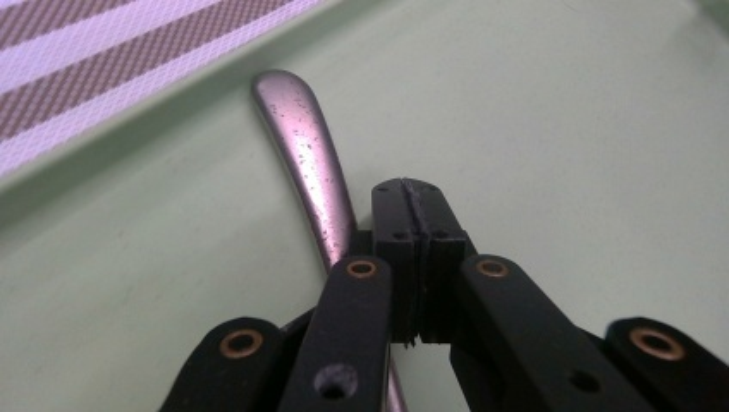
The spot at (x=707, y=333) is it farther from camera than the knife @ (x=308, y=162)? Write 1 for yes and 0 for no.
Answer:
1
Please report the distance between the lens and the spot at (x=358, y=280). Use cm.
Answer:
6.8 centimetres from the camera.
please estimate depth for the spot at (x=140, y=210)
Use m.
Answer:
It's 0.091 metres away.
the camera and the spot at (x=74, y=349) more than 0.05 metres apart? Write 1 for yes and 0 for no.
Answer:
1
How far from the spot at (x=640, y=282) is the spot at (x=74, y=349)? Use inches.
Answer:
It comes to 6.9 inches.
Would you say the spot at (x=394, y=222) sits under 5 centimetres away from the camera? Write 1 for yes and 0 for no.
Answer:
0
